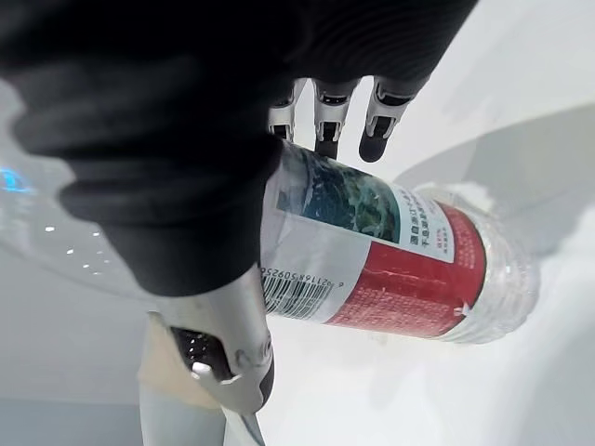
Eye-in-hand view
Q: How far back from the lens is the spot at pixel <316, 187>?
A: 87 mm
Q: Estimate how far the bottle at pixel <371, 251> lies from the spot at pixel <360, 290> in the physical scene.
A: 14 mm
Q: What distance is the bottle at pixel <371, 251> from the camera at?
A: 90 mm
Q: Would you say the spot at pixel <360, 290> is behind the spot at pixel <125, 155>, depth-wise, from the camera's view?
A: Yes
